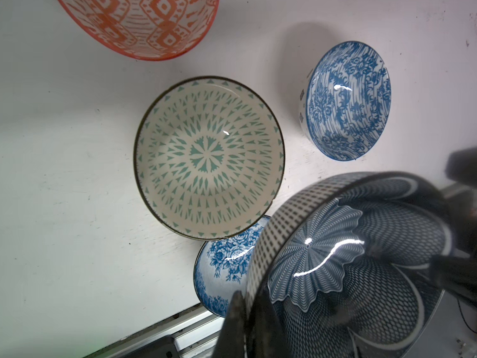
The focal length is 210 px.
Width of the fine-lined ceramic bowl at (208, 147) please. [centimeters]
11.3 centimeters
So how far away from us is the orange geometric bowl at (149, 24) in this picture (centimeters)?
19.7 centimeters
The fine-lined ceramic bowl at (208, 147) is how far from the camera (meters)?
0.207 meters
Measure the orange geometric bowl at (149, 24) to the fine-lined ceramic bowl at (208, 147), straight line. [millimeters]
118 millimeters
